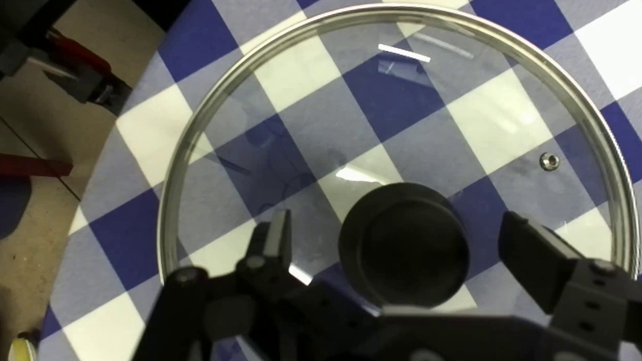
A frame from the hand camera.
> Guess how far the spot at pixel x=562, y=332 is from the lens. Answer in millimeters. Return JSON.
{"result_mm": 81}
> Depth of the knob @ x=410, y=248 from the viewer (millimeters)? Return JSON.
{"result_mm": 152}
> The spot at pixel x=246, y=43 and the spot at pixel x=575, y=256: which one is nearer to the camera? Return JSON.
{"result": "spot at pixel x=575, y=256"}
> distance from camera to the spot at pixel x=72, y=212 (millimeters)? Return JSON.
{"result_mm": 1035}
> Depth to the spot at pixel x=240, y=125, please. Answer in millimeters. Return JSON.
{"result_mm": 212}
